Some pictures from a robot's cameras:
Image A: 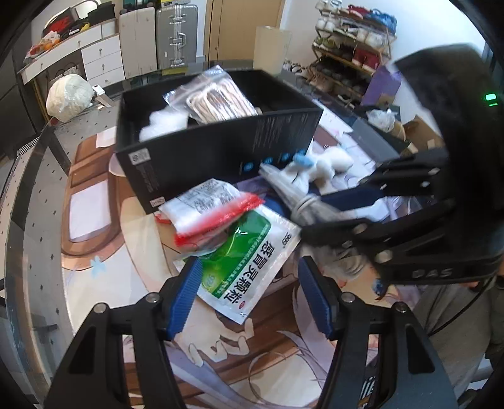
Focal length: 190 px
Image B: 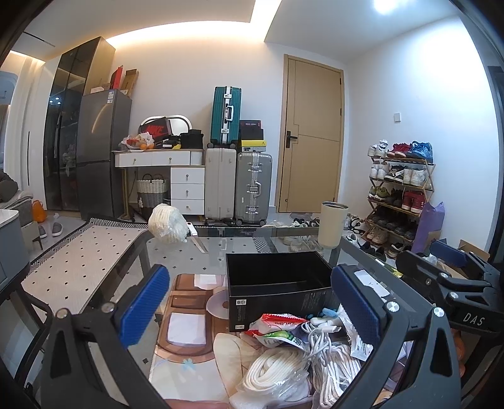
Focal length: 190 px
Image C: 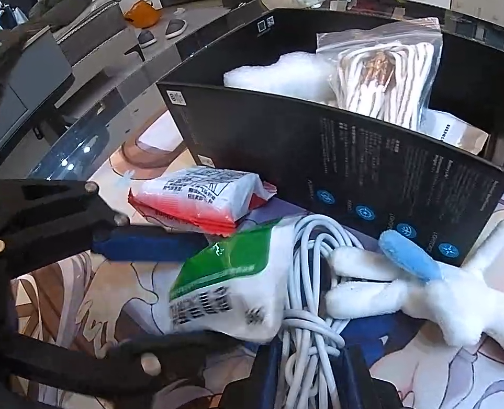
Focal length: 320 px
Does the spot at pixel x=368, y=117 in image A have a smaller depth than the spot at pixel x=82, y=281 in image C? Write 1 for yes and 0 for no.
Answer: 0
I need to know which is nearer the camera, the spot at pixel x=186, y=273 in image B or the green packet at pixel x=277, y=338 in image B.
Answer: The green packet at pixel x=277, y=338 in image B.
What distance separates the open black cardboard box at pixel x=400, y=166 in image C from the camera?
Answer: About 10.8 cm.
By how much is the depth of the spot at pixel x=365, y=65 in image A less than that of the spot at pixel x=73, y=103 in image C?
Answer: 73.1 cm.
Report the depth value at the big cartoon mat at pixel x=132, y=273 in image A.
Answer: About 12.5 cm.
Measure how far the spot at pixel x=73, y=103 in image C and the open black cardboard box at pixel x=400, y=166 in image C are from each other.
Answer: About 201.1 cm.
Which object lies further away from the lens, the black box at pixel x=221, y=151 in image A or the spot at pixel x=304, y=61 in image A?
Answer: The spot at pixel x=304, y=61 in image A.
